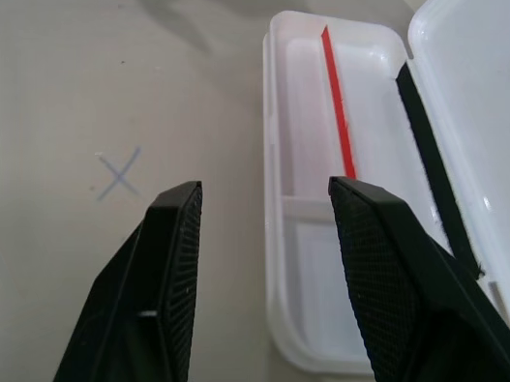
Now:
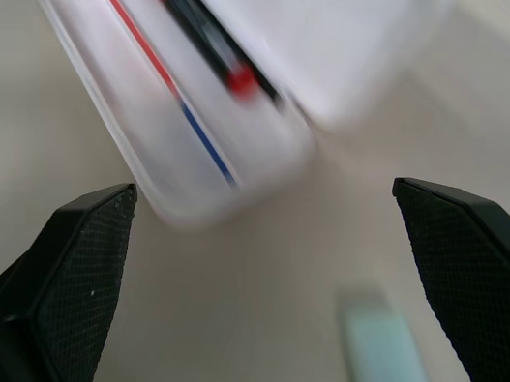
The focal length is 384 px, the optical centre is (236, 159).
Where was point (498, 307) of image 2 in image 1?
on the gripper
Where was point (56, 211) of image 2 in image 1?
on the gripper
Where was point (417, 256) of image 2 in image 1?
on the gripper
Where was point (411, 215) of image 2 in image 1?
on the gripper
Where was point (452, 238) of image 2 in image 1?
on the gripper
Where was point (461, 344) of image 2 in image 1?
on the gripper
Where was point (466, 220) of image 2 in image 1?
on the gripper
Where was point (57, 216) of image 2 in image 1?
on the gripper
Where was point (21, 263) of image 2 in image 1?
on the gripper
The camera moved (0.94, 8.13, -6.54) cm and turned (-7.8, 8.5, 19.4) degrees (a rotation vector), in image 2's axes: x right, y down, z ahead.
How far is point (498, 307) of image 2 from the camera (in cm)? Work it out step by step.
Match in image 1: it moves with the camera, so can't triangulate
Depth: about 6.3 cm
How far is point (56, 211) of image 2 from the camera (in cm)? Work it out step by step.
Match in image 1: it moves with the camera, so can't triangulate
Depth: about 7.4 cm
